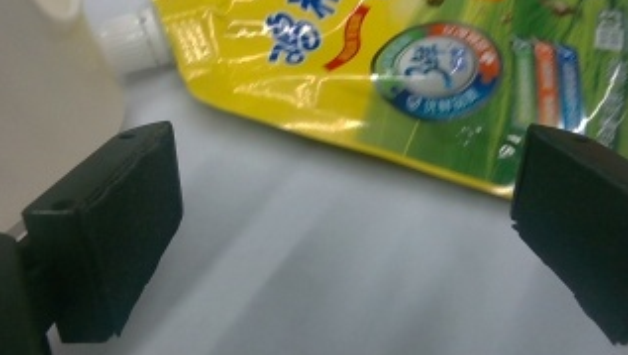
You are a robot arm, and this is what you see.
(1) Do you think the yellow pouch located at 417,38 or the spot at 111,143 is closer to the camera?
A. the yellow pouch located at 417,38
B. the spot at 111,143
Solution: B
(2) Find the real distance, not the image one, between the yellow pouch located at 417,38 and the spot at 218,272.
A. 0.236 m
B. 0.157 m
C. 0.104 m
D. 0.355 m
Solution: C
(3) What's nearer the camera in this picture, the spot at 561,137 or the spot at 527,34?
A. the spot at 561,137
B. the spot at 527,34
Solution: A
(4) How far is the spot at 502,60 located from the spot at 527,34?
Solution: 0.015 m
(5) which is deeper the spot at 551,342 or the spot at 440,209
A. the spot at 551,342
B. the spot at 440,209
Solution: B
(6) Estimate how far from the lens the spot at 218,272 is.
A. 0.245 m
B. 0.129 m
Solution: B
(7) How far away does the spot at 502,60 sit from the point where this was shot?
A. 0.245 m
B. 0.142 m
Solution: B
